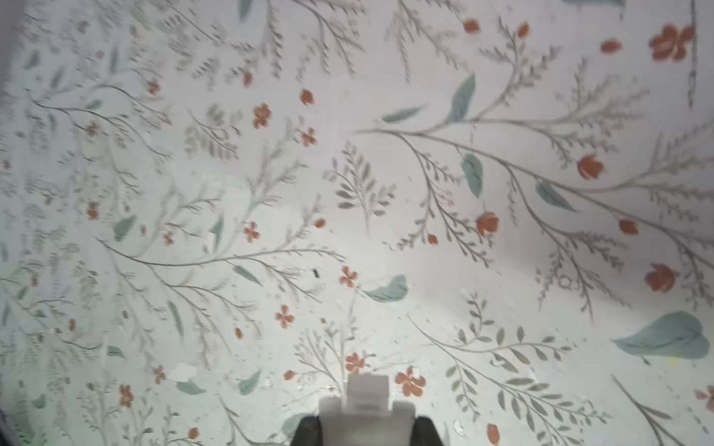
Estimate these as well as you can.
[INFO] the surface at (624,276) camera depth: 154 millimetres
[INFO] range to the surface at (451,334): 184 millimetres
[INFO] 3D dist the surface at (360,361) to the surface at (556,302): 113 millimetres
